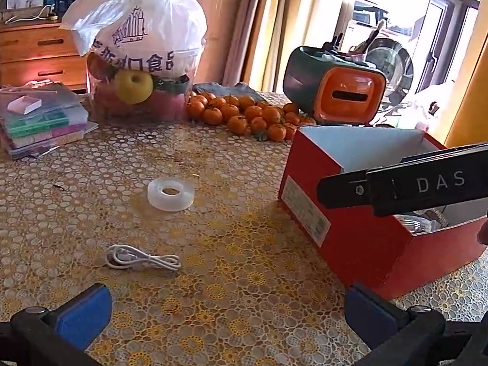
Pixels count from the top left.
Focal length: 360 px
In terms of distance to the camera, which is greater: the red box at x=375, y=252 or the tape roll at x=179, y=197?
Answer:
I think the tape roll.
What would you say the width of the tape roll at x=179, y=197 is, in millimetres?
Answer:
Maybe 59 millimetres.
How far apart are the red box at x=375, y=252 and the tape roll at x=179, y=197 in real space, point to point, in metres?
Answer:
Close to 0.240 metres.
